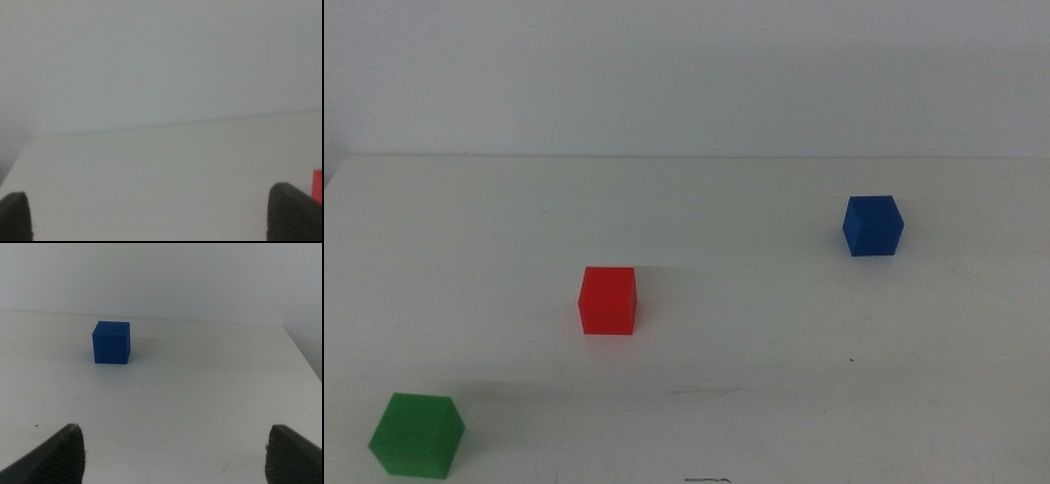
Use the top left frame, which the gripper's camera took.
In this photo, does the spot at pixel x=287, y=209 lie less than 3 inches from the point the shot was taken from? no
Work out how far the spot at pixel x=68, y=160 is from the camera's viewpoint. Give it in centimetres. about 59.8 centimetres
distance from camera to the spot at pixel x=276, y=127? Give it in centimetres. about 63.1 centimetres
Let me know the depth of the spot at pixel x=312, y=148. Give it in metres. about 0.551 metres
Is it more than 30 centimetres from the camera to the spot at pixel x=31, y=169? yes
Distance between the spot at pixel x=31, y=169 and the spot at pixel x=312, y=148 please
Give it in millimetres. about 410 millimetres
